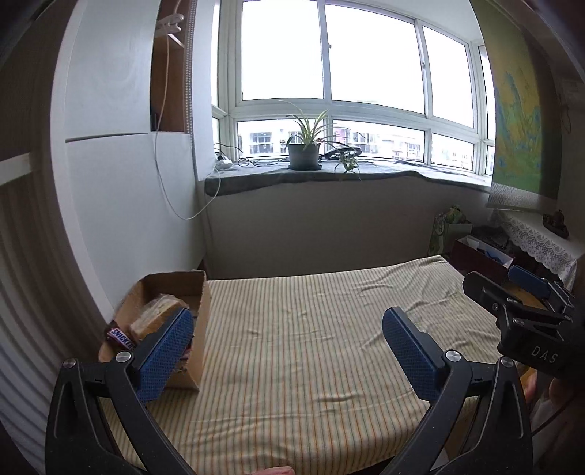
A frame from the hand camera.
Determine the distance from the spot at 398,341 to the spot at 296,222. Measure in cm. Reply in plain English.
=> They're about 82.8 centimeters apart.
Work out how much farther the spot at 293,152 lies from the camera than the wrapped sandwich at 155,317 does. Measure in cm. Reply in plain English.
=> Depth difference is 56.0 centimeters.
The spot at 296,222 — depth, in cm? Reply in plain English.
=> 90.6 centimeters, roughly.
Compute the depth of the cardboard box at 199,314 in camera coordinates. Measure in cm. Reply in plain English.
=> Roughly 33.7 centimeters.
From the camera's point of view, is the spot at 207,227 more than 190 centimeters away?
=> No.
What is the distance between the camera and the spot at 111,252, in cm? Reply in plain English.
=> The camera is 33.8 centimeters from the spot at 111,252.
